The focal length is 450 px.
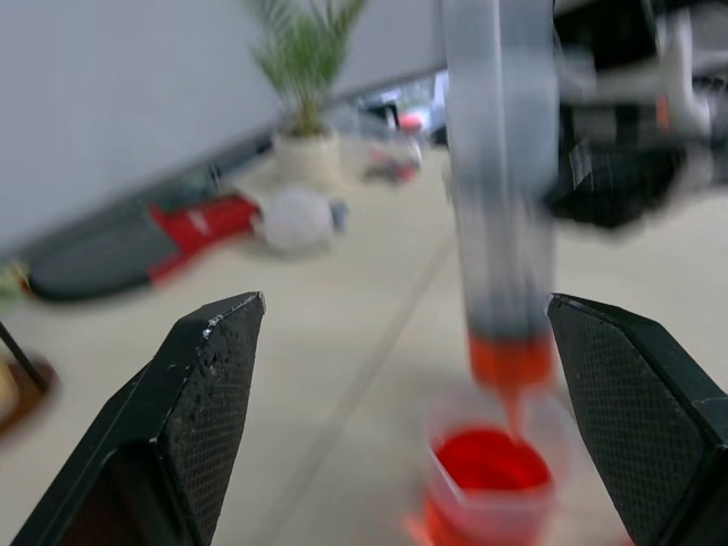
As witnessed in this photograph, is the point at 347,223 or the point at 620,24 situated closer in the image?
the point at 620,24

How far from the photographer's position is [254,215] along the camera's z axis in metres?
0.550

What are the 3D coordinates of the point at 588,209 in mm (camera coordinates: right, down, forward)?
(79, -24, 156)

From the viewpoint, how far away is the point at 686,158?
16.5cm

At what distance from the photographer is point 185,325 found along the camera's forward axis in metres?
0.075

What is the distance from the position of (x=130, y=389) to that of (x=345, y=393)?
11.38 inches

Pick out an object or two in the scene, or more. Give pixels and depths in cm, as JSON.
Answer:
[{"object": "syringe", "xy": [506, 205], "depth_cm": 15.0}]

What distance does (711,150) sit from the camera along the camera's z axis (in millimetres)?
167

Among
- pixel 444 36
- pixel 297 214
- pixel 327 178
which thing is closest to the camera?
pixel 444 36

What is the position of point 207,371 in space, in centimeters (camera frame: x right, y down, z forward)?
(-2.4, 1.4, 7.0)

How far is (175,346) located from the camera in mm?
70

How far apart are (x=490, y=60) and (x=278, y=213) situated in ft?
1.200

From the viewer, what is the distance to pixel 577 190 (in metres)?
0.148

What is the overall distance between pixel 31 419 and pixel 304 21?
0.503 m

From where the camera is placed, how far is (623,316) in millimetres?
78

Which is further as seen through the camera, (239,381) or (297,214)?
(297,214)

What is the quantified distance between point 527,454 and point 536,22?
0.197 metres

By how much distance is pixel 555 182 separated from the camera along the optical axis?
15.0cm
